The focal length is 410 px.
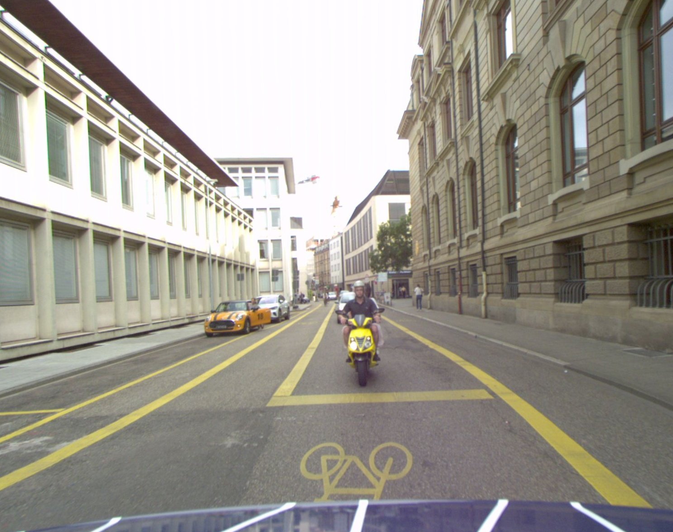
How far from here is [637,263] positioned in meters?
8.53

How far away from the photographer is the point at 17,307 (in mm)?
11567

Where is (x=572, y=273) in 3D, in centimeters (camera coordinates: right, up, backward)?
(696, -22, -1162)

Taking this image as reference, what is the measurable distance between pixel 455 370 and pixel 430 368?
547 millimetres

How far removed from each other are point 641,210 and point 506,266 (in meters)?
7.87

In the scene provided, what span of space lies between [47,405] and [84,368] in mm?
3725

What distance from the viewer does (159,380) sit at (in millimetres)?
8631

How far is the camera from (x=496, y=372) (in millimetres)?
7689

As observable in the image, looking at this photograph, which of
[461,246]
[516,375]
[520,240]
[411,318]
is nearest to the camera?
[516,375]

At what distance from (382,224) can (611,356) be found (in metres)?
51.3

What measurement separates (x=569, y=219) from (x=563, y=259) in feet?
4.49

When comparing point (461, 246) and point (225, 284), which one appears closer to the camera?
point (461, 246)

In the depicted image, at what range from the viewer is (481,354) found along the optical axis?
32.1 ft

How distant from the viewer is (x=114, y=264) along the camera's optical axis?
16160mm

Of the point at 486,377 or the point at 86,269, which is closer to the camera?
the point at 486,377

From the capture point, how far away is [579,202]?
10647 millimetres

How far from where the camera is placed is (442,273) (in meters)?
25.4

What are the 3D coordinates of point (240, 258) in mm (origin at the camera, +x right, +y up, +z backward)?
(-7513, 541, -33840)

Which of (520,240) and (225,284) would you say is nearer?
(520,240)

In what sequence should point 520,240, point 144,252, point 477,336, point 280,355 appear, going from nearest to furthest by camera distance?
point 280,355 < point 477,336 < point 520,240 < point 144,252

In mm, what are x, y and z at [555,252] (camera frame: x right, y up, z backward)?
(6509, 387, -11771)

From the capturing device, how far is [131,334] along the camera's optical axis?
54.0 ft

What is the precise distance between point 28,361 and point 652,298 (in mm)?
15510
